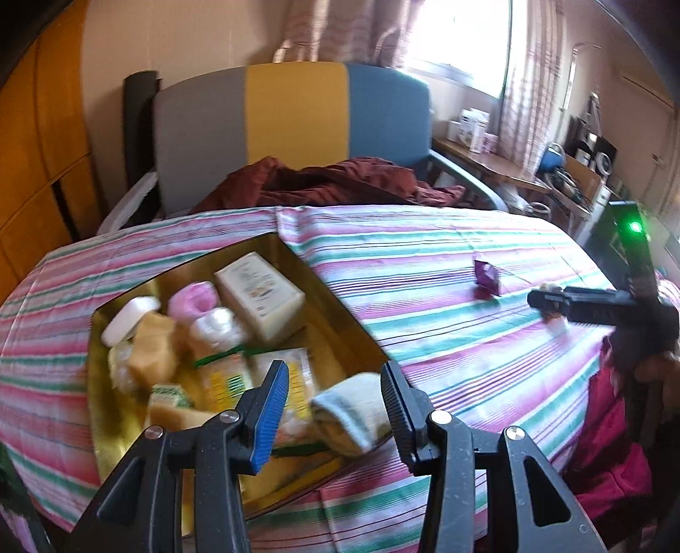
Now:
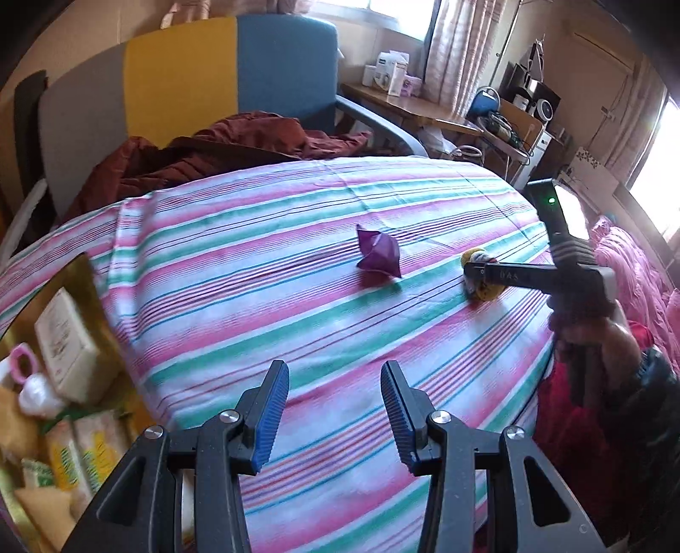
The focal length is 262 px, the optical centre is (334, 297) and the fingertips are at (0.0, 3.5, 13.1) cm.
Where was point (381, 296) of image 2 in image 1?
[488, 305]
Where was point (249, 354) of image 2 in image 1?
[410, 326]
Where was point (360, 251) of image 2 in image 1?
[475, 275]
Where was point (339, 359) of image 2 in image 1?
[468, 338]
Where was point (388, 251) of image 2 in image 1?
[493, 276]
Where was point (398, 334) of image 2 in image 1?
[499, 329]
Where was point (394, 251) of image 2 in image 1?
[496, 277]
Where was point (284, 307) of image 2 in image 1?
[430, 302]
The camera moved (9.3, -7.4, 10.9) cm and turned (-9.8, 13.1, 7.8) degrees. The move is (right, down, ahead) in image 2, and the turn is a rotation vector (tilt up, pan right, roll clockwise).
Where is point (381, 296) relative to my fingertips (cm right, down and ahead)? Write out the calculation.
In image 1: (488, 305)
Lens distortion: noticeable, but triangulation still works here
With the camera's turn undone = (488, 305) rotated by (9.8, -13.1, -7.8) degrees = (414, 246)
Shift in y = 246 - 296 = -50 px
Pixels from centre = 246 - 297 = -51 px
Depth = (focal length * move down - pixels from centre * move ahead) / shift = (262 * (-7.4) - (-51) * 10.9) / (-50) = (-1938.8 - (-555.9)) / (-50) = -1382.9 / (-50) = 27.7 cm
Right of the camera = (x - centre x) * depth / focal length = (381 - 334) * 27.7 / 262 = 5.0 cm
Down from the camera = (y - centre y) * depth / focal length = (296 - 297) * 27.7 / 262 = -0.1 cm
From the fingertips = (right, down, depth) - fingertips = (5.0, -0.1, 27.7) - (0.0, 3.5, 13.1) = (5.0, -3.6, 14.6) cm
If I closed now, would that point be between the fingertips? no
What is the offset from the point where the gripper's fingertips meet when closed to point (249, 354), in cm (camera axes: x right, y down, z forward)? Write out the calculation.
In image 1: (410, 326)
Lens distortion: too large to triangulate
Estimated depth ≈ 20.8 cm
Right of the camera ≈ -7.1 cm
Down from the camera ≈ 4.8 cm
From the fingertips = (right, down, depth) - fingertips = (-7.1, 4.8, 20.8) - (0.0, 3.5, 13.1) = (-7.1, 1.3, 7.7) cm
If I closed now, would that point be between the fingertips? no
